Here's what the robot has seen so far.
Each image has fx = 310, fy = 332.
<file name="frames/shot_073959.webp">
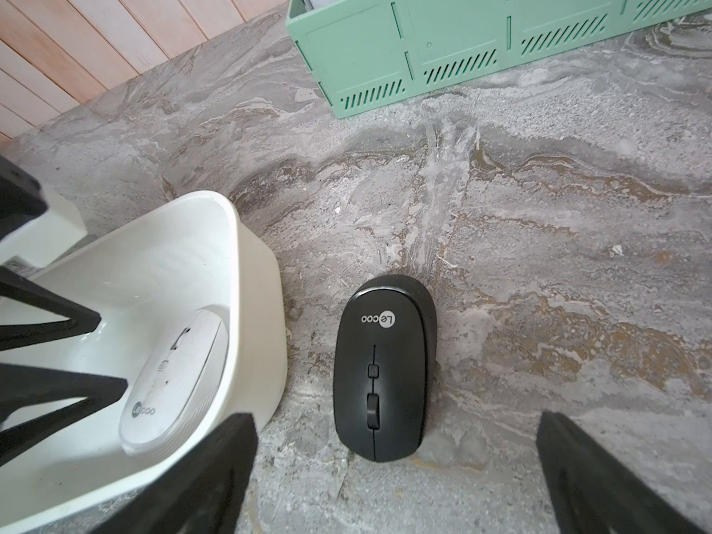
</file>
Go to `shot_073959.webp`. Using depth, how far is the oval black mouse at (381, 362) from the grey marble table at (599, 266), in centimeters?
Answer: It comes to 13.9 cm.
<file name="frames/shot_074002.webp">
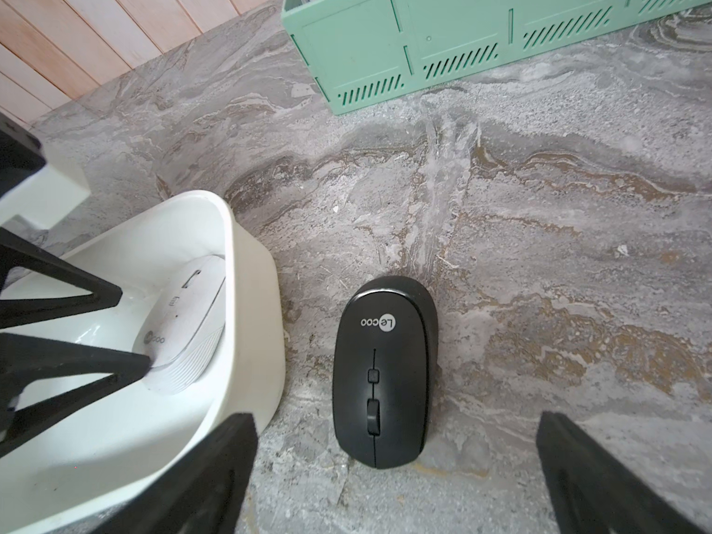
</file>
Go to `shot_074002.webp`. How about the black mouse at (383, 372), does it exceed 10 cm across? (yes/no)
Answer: no
